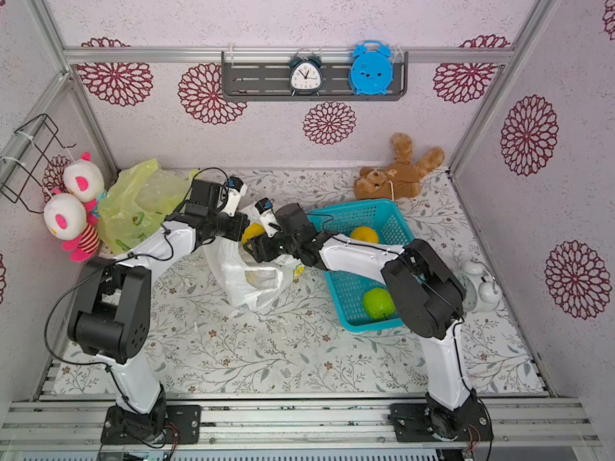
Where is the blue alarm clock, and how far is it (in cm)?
(372, 65), 91.7 cm
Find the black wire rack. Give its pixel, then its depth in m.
(21, 171), 0.765 m
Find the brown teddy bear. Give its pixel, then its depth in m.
(402, 179), 1.110 m
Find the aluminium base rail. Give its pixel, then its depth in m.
(545, 423), 0.772 m
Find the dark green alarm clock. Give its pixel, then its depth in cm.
(306, 75), 91.9 cm
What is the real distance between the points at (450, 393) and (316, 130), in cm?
81.2
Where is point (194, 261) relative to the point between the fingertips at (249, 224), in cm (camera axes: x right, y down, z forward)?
-15.9, 10.6, 6.9
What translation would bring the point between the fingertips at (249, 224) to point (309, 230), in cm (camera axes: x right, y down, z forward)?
14.2, 0.3, -15.6
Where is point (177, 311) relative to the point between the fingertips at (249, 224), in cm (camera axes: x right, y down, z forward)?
-18.3, 22.1, -2.5
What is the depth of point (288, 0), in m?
0.859
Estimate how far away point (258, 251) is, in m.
0.877
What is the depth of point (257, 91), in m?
0.957
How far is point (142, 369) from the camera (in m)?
0.596
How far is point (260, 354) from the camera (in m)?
0.850
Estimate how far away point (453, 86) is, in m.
1.047
